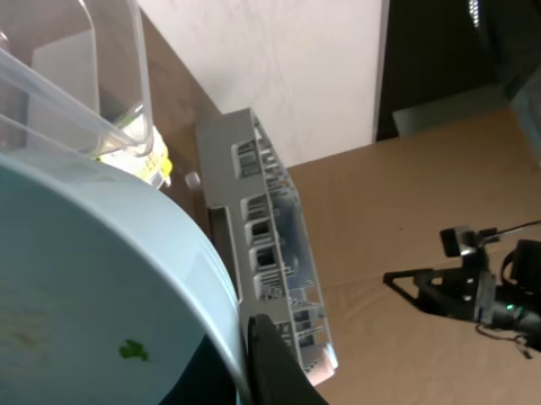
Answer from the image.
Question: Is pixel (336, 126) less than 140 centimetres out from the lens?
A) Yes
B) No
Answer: A

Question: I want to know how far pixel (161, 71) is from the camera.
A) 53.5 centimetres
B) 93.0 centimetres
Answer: A

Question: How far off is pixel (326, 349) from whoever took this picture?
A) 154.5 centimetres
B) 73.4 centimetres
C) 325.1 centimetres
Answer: B

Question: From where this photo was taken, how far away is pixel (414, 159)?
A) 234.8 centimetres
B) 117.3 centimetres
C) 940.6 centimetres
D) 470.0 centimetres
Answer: B

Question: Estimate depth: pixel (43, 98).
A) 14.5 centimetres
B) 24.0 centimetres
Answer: A

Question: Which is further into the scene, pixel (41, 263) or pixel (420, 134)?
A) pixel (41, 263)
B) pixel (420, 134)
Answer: B

